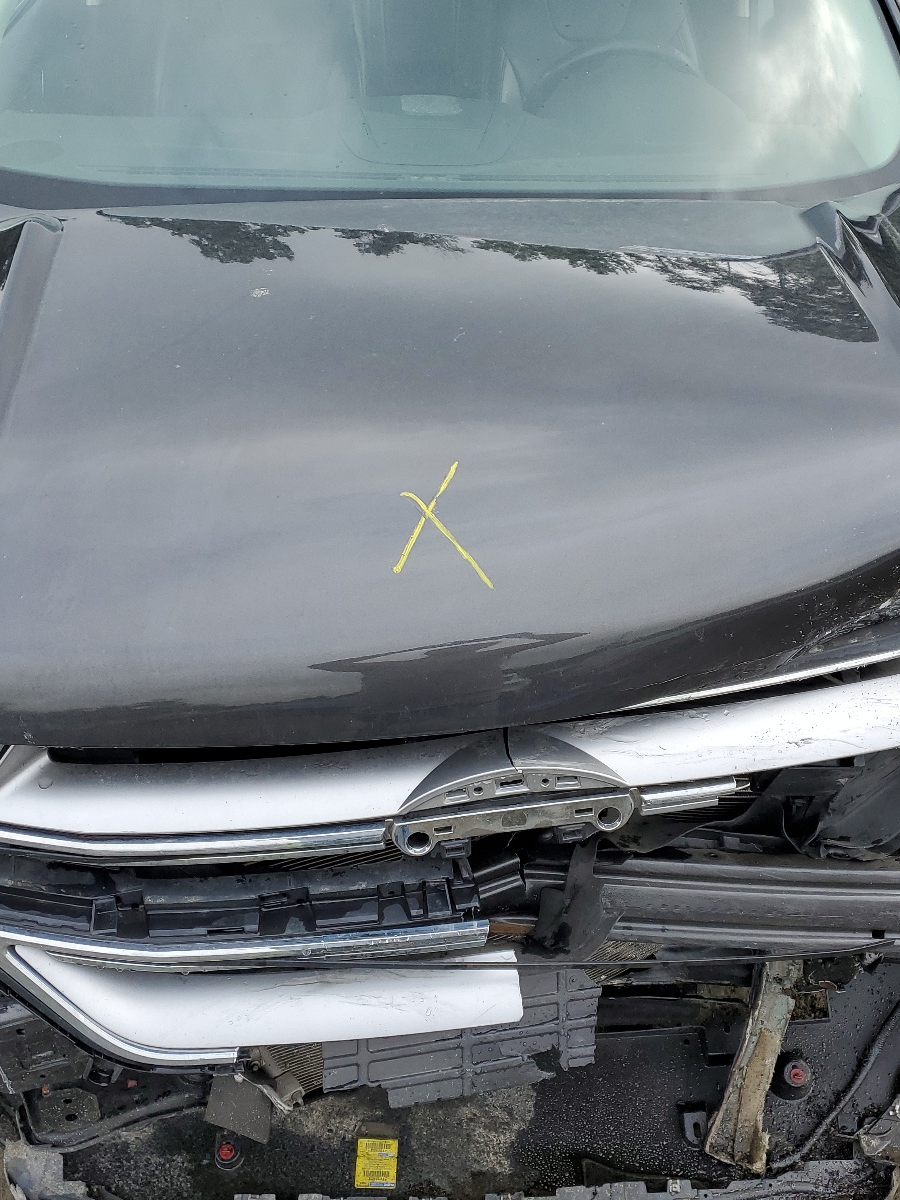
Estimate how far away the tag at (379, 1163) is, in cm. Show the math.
Endpoints: (376, 1137), (376, 1188)
True span ≈ 6.1 cm
Span in the image = 1188 - 1137 = 51 px
Focal length ≈ 1200 px
Depth = focal length * true span / span in the image = 1200 * 6.1 / 51 = 143.5 cm
